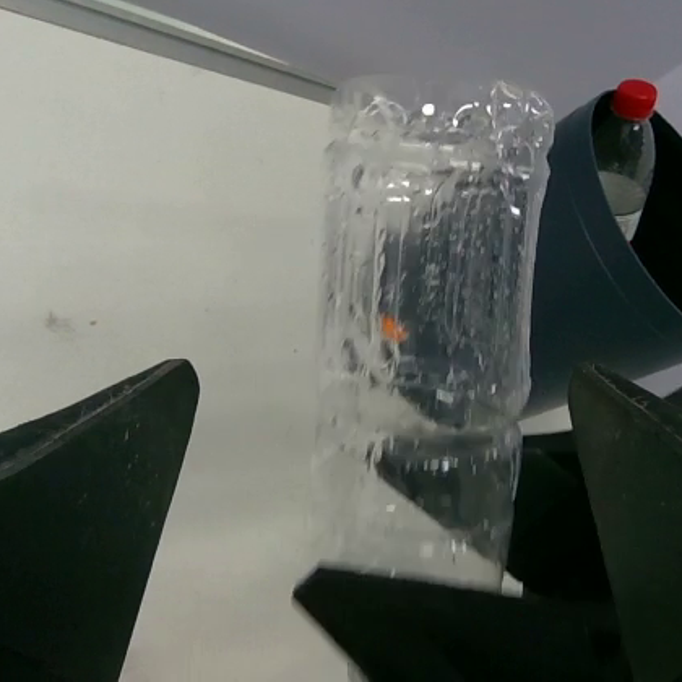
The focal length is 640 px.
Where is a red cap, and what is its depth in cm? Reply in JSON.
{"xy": [634, 101], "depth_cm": 48.9}
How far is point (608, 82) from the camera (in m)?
0.829
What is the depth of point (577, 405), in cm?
14.4
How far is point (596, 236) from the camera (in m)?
0.425
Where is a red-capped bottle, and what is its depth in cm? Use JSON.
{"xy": [624, 138], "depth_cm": 51.1}
